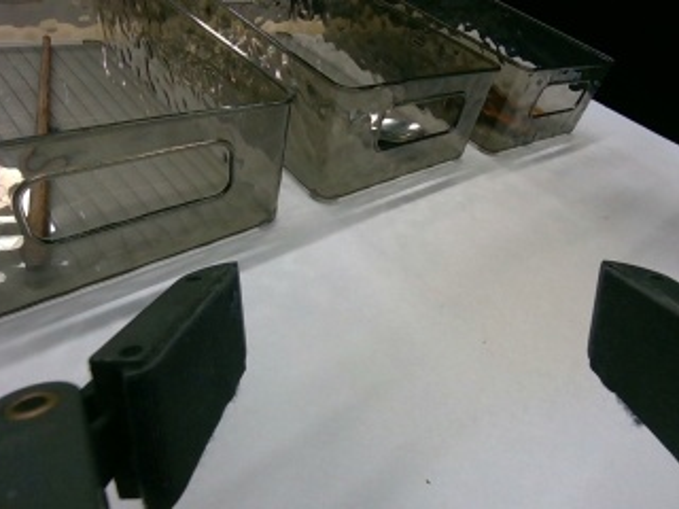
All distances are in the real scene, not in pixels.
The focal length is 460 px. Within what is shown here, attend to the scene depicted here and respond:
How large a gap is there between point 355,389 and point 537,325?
0.116 m

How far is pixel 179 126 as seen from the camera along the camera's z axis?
18.9cm

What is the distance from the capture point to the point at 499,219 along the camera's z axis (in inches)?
12.47

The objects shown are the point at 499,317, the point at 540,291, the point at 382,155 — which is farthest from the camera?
the point at 382,155

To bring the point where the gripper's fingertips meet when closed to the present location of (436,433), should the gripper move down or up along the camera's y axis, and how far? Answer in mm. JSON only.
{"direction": "down", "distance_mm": 68}

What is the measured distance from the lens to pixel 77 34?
0.379 meters

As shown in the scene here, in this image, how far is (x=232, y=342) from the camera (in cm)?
9.5

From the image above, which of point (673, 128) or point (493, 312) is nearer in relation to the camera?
point (493, 312)

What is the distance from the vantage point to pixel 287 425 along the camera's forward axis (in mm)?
183

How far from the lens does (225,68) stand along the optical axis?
258 millimetres

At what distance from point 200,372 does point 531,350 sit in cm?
19.9

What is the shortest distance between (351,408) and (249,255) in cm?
9.9

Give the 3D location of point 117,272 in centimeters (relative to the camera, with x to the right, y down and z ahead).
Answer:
(-10.0, 0.8, 21.9)

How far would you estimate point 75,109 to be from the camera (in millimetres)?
313

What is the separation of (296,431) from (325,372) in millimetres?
30

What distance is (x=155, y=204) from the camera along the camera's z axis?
255 mm

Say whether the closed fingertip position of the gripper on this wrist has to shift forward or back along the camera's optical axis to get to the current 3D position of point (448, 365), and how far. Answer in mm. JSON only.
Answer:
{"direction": "forward", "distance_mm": 105}

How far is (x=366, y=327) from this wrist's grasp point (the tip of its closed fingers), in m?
0.117

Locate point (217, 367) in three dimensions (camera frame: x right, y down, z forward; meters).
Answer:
(-0.022, 0.021, 0.088)

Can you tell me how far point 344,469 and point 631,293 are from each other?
12.9 centimetres

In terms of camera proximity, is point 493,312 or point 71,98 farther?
point 71,98

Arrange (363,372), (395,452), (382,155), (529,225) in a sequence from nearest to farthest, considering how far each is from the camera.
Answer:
(395,452) < (363,372) < (382,155) < (529,225)

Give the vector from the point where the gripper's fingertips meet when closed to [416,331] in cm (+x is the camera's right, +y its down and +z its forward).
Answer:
(1.9, 3.1, 11.7)

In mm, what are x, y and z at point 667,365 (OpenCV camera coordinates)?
(56, 19, 74)

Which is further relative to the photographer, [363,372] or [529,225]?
[529,225]

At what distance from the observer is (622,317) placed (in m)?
0.084

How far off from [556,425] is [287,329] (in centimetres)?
13.2
